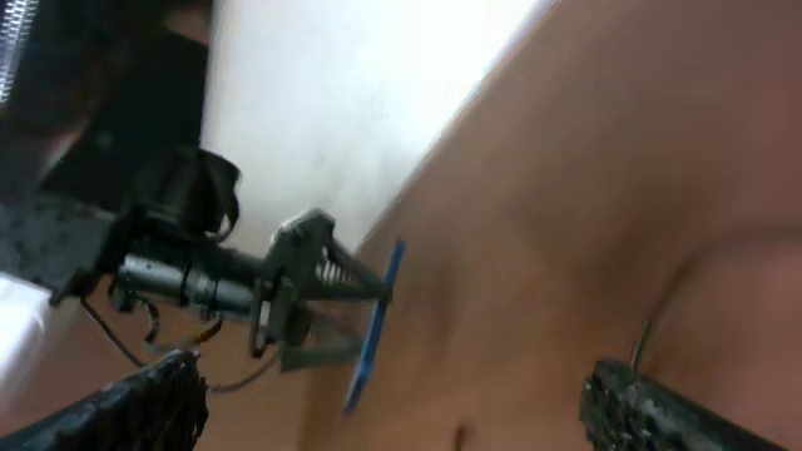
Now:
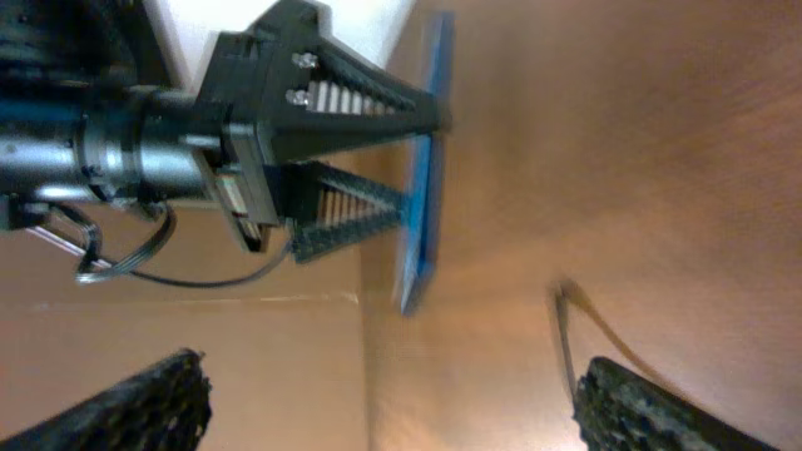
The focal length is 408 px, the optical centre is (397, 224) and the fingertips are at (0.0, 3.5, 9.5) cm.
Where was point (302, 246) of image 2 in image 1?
[288, 358]
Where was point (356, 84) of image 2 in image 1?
[345, 267]
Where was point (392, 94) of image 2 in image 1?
[363, 276]
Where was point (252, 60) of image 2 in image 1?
[296, 245]
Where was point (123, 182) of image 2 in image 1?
[201, 296]
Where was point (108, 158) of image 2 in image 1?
[199, 282]
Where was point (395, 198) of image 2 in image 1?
[353, 340]
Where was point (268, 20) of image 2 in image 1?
[306, 227]
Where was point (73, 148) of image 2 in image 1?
[182, 272]
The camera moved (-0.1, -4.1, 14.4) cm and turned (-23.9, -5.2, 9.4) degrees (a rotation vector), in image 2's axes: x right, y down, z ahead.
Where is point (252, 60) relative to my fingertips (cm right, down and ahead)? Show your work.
Same point in image 1: (296, 245)
Lens distortion: small
Corrected for the turn = (296, 245) rotated by (23.9, 5.2, -9.4) degrees = (320, 84)
Disparity in x = 320 - 252 = 68 px
Pixels from centre = 320 - 397 = -77 px
Depth = (focal length * move right - pixels from centre * move ahead) / disparity = (408 * (-0.1) - (-77) * 14.4) / 68 = (-40.8 - (-1108.8)) / 68 = 1068 / 68 = 15.7 cm
Right of the camera = (x - centre x) * depth / focal length = (252 - 397) * 15.7 / 408 = -5.6 cm
Down from the camera = (y - centre y) * depth / focal length = (60 - 224) * 15.7 / 408 = -6.3 cm
Offset = (right, down, depth) - fingertips = (-5.6, -6.3, 15.7) - (0.0, 3.5, 9.5) = (-5.6, -9.8, 6.2) cm
If I closed now, would that point be between the fingertips? no
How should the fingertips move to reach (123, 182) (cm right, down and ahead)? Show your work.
Same point in image 1: (201, 296)
Lens distortion: small
Corrected for the turn = (201, 296) rotated by (23.9, 5.2, -9.4) degrees = (245, 152)
Disparity in x = 245 - 123 = 122 px
Pixels from centre = 245 - 397 = -152 px
Depth = (focal length * move right - pixels from centre * move ahead) / disparity = (408 * (-0.1) - (-152) * 14.4) / 122 = (-40.8 - (-2188.8)) / 122 = 2148 / 122 = 17.6 cm
Right of the camera ≈ -12.0 cm
Down from the camera ≈ -1.8 cm
Offset = (right, down, depth) - fingertips = (-12.0, -1.8, 17.6) - (0.0, 3.5, 9.5) = (-12.0, -5.3, 8.1) cm
If I closed now, would that point be between the fingertips? no
